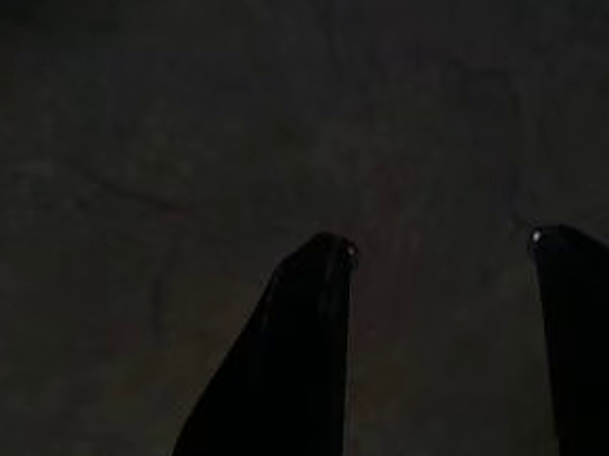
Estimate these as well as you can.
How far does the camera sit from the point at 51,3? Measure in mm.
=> 186 mm
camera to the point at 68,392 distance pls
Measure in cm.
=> 26.9 cm
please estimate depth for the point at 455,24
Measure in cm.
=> 25.8 cm
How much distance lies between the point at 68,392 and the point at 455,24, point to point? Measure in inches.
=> 6.4 in
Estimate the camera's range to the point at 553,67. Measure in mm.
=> 302 mm
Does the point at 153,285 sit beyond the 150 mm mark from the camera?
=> yes
